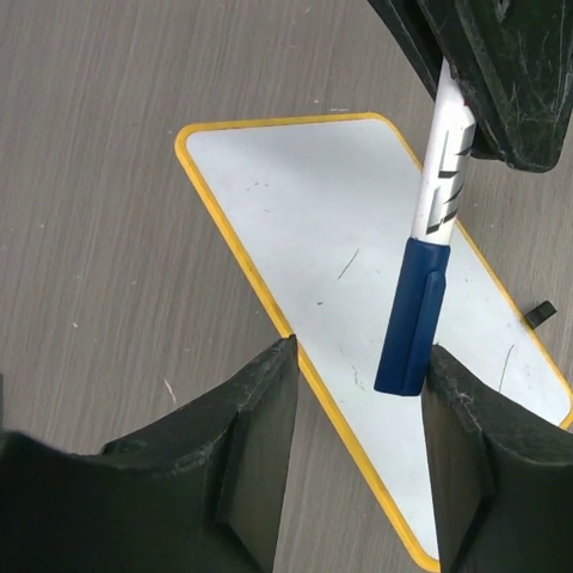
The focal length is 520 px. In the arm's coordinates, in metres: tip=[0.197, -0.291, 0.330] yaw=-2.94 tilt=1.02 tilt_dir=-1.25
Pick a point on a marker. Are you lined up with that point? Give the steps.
Marker: at (408, 340)
Spot straight below the gripper: (428, 358)
Offset right in the image: about 0.018 m, after correcting for the viewing angle (in raw pixels, the point is left of the landing spot)
Offset up in the image: about 0.001 m
Image right, in the arm's axes = (cos(yaw), sin(yaw)) = (cos(-2.94), sin(-2.94)) = (-0.980, -0.200)
Image up, in the arm's axes = (-sin(yaw), cos(yaw)) = (0.200, -0.980)
Move = offset right * image right + offset up * image up = 0.018 * (-0.980, -0.200) + 0.001 * (0.200, -0.980) = (-0.017, -0.005) m
Goal = tip + move = (0.197, -0.291) + (-0.017, -0.005) = (0.180, -0.296) m
Length of the move = sqrt((-0.017)^2 + (-0.005)^2) = 0.018 m
Lined up (within 0.02 m)? 0.018 < 0.02, so yes
